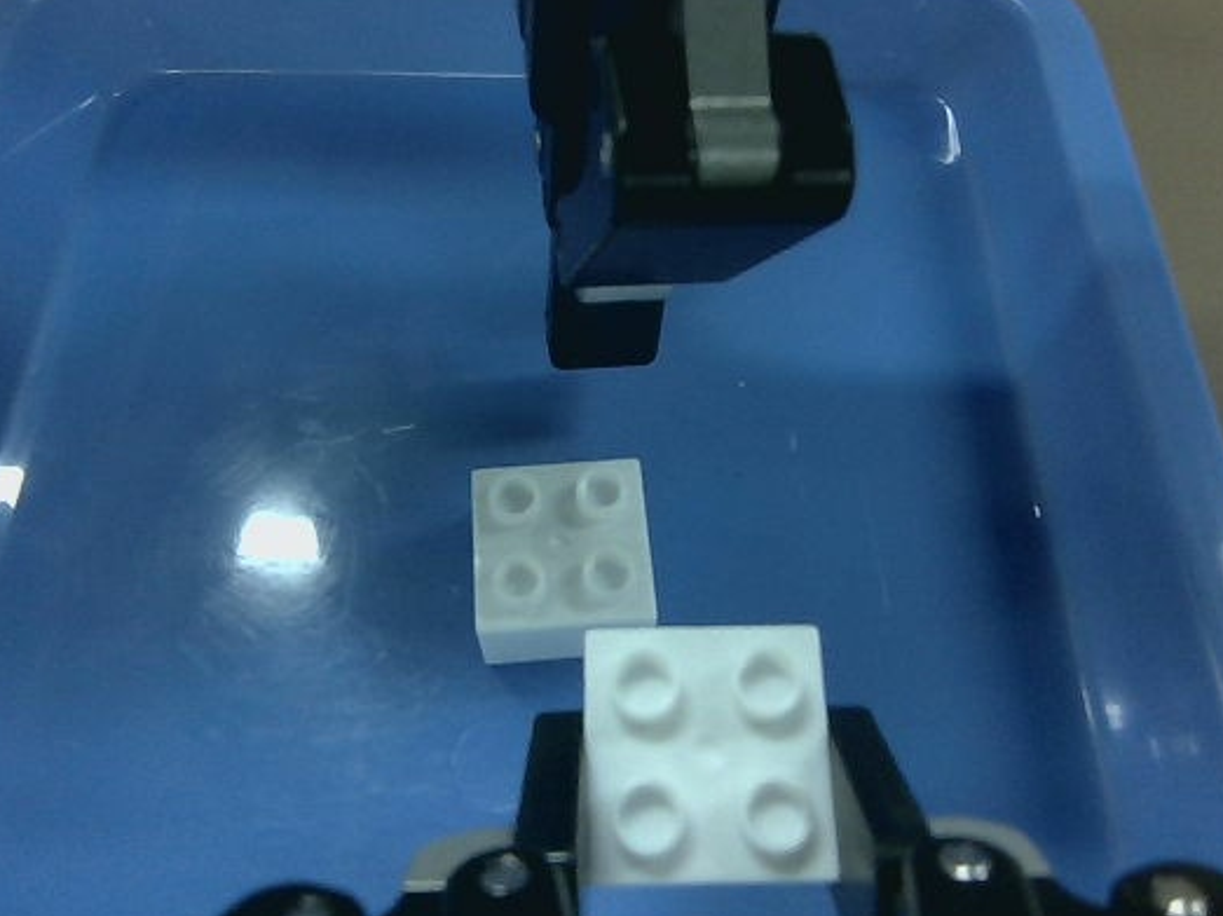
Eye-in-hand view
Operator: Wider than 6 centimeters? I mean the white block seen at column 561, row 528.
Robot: no
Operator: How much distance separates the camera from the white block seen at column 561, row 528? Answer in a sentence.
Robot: The white block seen at column 561, row 528 appears at a camera distance of 196 millimeters.
